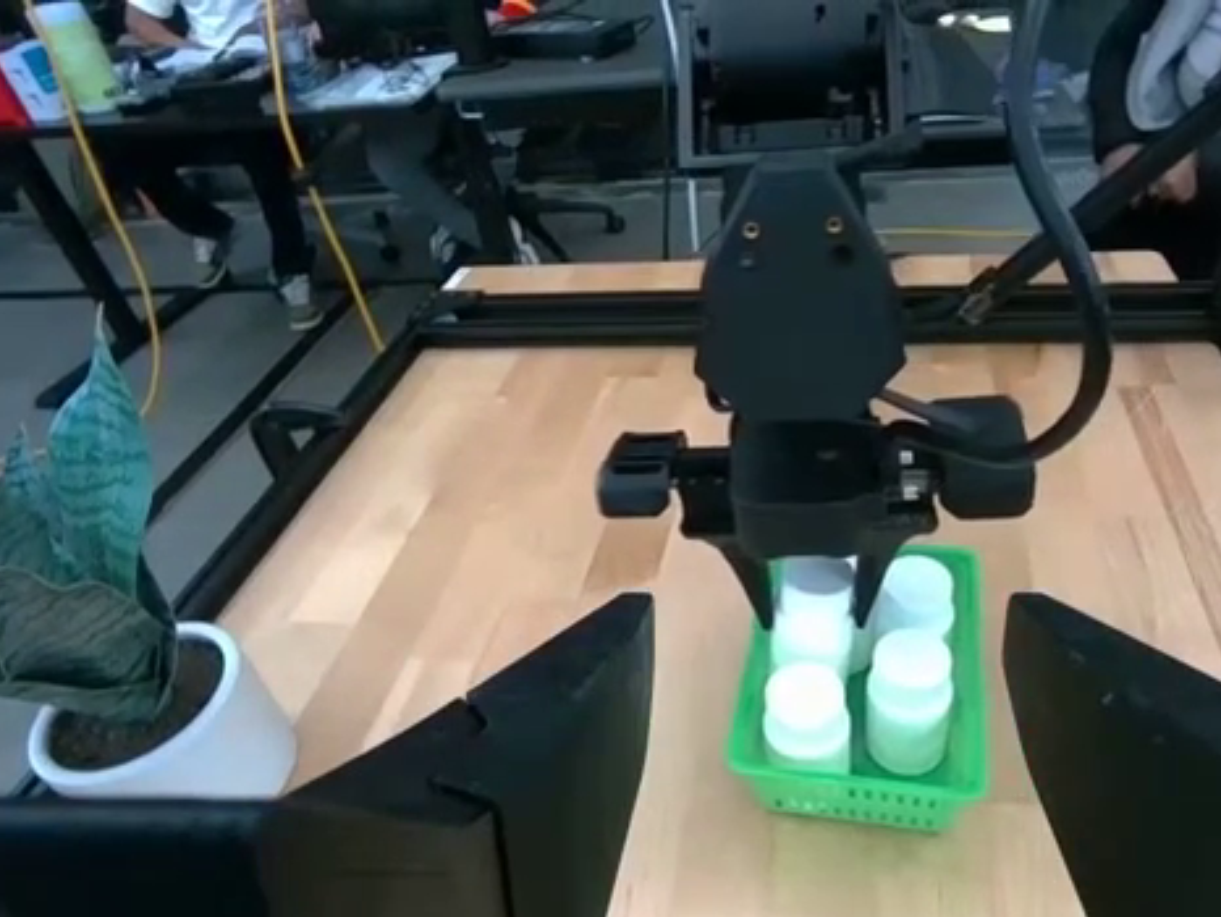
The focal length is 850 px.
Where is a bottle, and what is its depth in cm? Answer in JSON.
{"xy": [808, 719], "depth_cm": 37.2}
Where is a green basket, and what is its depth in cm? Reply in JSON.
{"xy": [871, 797], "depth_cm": 37.7}
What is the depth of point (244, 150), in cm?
258.3
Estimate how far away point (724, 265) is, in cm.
25.1
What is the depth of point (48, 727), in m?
0.409
